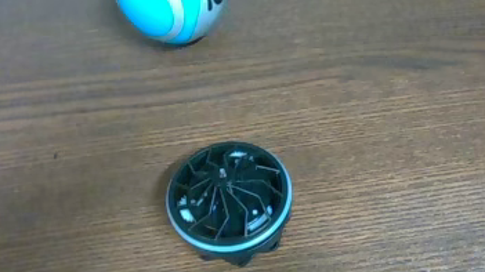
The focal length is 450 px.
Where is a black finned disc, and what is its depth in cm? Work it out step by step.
Position in the image: (228, 203)
Edges: (168, 195), (291, 203)
Apparent size = sqrt((291 - 168)^2 + (203 - 195)^2) = 123 px
Physical size: about 5.2 cm
Distance = focal length * physical size / apparent size = 450 * 5.2 / 123 = 19.0 cm
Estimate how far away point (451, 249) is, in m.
0.20
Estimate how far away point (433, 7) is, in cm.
27.8
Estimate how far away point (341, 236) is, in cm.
20.1
